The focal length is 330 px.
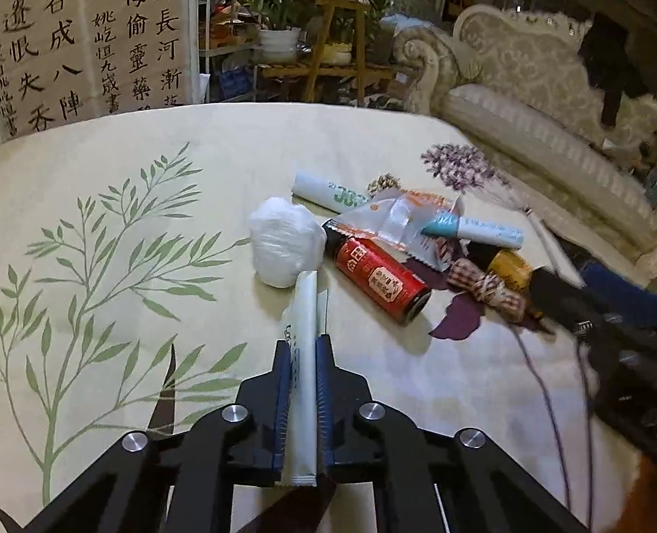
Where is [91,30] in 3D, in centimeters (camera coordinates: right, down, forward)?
(-56.9, -59.8, 47.8)

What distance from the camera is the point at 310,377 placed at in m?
0.11

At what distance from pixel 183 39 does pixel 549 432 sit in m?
1.10

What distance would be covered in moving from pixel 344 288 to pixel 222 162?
15.7 centimetres

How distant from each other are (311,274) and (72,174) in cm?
25.8

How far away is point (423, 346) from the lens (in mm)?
160

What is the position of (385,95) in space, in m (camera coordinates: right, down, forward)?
(0.503, -1.428, 2.423)

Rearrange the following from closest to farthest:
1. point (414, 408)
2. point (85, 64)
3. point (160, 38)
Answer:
1. point (414, 408)
2. point (85, 64)
3. point (160, 38)

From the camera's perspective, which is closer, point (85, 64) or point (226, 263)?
point (226, 263)

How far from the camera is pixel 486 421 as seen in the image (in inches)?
5.28

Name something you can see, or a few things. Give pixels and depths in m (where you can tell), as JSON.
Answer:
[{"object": "clear wrapper", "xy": [396, 219]}, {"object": "yellow can", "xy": [512, 269], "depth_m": 0.184}, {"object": "blue-capped tube", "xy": [473, 230], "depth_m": 0.191}, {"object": "white tube", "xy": [332, 193], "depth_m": 0.217}, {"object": "crumpled white tissue", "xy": [285, 243], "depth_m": 0.153}, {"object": "long white paper sachet", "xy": [304, 338], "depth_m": 0.120}]

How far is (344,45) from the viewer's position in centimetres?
101.0

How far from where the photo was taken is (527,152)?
3.974ft

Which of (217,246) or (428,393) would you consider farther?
(217,246)

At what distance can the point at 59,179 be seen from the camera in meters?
0.22

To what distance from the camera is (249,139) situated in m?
0.29

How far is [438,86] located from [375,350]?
5.169ft

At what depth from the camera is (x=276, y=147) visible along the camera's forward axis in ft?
0.92
